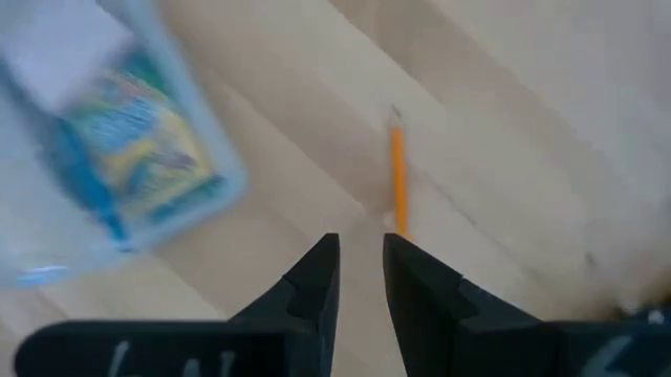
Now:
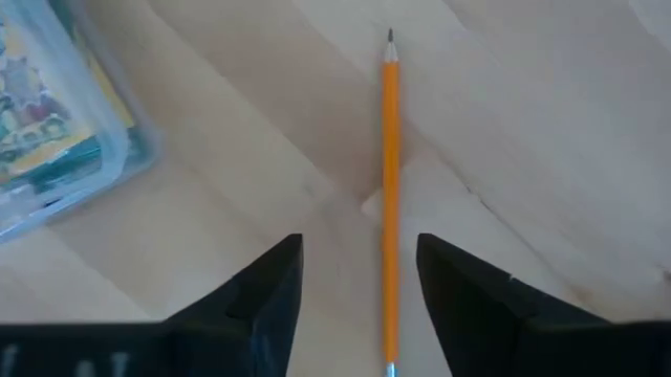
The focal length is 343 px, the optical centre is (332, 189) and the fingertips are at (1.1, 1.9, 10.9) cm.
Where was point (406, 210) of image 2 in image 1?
[414, 224]
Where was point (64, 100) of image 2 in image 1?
[192, 155]
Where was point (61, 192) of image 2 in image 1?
[180, 216]
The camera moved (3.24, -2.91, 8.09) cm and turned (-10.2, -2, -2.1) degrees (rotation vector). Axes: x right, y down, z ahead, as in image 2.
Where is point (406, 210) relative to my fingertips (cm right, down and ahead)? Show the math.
In image 1: (414, 224)
Lens distortion: small
Without the rotation = (414, 224) rotated by (10.2, 2, 2.1) degrees = (426, 166)
Shift in y = 166 - 210 = -44 px
Pixels from centre = 166 - 189 = -23 px
Depth = (focal length * move down - pixels from centre * move ahead) / shift = (343 * (-2.91) - (-23) * 8.09) / (-44) = (-998.13 - (-186.07)) / (-44) = -812.06 / (-44) = 18.5 cm
Right of the camera = (x - centre x) * depth / focal length = (406 - 332) * 18.5 / 343 = 4.0 cm
Down from the camera = (y - centre y) * depth / focal length = (210 - 189) * 18.5 / 343 = 1.1 cm
From the fingertips = (right, down, depth) - fingertips = (4.0, 1.1, 18.5) - (1.1, 1.9, 10.9) = (2.9, -0.8, 7.6) cm
Would closing now pinch that exact spot? no
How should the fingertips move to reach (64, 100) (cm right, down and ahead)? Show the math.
In image 1: (192, 155)
Lens distortion: small
Without the rotation = (192, 155) rotated by (10.2, 2, 2.1) degrees = (204, 87)
Shift in x = 204 - 64 = 140 px
Pixels from centre = 204 - 332 = -128 px
Depth = (focal length * move right - pixels from centre * move ahead) / shift = (343 * 3.24 - (-128) * 8.09) / 140 = (1111.32 - (-1035.52)) / 140 = 2146.84 / 140 = 15.3 cm
Right of the camera ≈ -12.1 cm
Down from the camera ≈ -4.1 cm
From the fingertips = (right, down, depth) - fingertips = (-12.1, -4.1, 15.3) - (1.1, 1.9, 10.9) = (-13.2, -6.0, 4.4) cm
Would closing now pinch that exact spot? no
